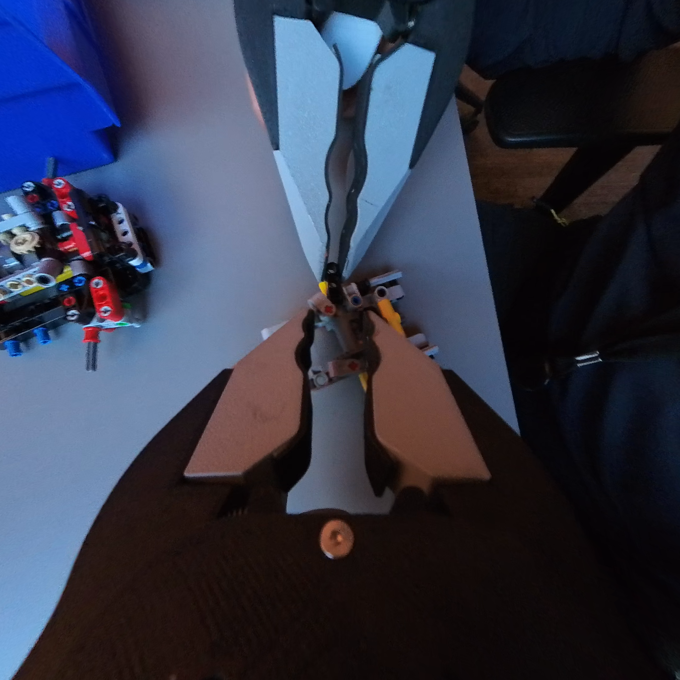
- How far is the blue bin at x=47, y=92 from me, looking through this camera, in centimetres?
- 14.0 cm
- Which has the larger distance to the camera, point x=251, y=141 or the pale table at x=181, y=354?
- point x=251, y=141
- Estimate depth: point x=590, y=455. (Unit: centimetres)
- 20.8 cm
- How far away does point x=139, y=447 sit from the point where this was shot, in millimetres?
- 156 mm
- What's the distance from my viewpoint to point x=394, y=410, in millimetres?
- 79 mm
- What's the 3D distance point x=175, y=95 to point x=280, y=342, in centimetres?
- 22.2 cm
